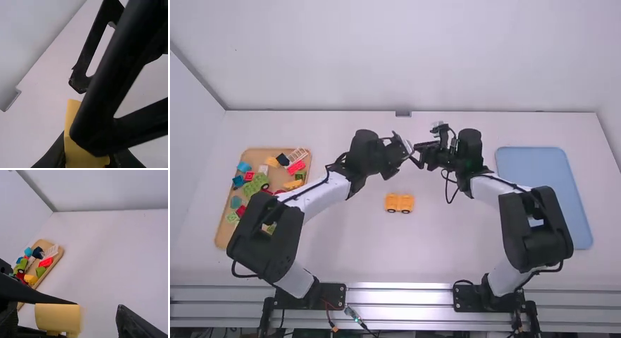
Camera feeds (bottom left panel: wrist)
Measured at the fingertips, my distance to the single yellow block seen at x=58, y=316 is 1 cm.
